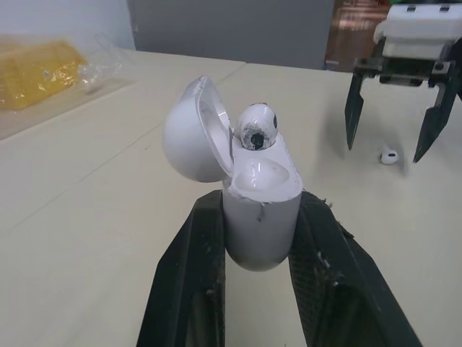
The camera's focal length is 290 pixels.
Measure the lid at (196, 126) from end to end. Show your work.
True size ≈ 2.8 cm
Endpoints: (195, 80), (198, 181)
Size in the image = √((198 - 195)² + (181 - 80)²) = 101 px
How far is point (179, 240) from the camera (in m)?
0.067
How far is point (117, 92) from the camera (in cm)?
47.4
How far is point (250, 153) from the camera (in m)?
0.078
